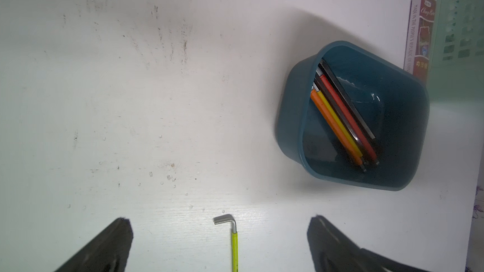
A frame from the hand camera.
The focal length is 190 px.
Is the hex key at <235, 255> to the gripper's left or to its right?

right

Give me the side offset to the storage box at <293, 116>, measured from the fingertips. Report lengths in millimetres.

right by 93 mm

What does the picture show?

It shows a white work surface with a teal container of colourful pencil-like sticks and a thin bent tool with a yellow-green shaft, seen from a gripper's camera.

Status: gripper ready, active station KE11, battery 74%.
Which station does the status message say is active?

The active station is KE11.

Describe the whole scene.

A dark teal plastic container lies on a scuffed white surface, with several long, thin, pencil-like items in it, some yellow, orange and red. A thin yellow-green tool with a bent grey end lies near the bottom of the view, between two dark gripper fingers. Part of a pale green item and a strip with coloured print can be seen at the upper right.

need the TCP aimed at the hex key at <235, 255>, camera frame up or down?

down

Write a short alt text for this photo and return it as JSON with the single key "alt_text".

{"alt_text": "A teal container holding pencil-like sticks on a scuffed white surface, seen from above between two dark gripper fingers"}

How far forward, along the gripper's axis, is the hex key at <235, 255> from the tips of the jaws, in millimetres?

97 mm

